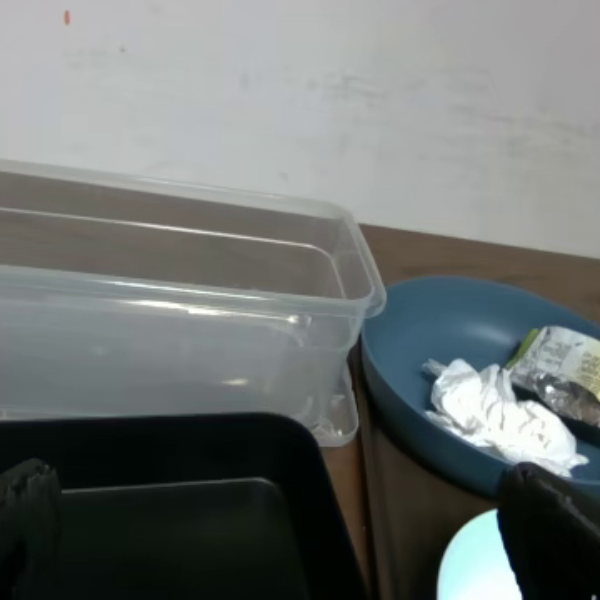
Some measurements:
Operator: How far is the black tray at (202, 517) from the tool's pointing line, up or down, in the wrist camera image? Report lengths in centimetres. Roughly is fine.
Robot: Around 14cm down, I think.
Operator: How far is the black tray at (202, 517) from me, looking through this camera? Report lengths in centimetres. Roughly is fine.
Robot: I'd estimate 27cm.
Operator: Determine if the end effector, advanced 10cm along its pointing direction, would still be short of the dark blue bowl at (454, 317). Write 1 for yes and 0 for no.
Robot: 1
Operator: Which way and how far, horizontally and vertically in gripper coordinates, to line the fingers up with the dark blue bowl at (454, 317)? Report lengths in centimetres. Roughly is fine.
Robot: Go 13cm to the right and 12cm down.
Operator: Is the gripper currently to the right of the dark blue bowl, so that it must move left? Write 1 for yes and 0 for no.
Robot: 0
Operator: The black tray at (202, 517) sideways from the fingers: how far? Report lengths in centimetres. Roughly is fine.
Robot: Something like 4cm to the left.
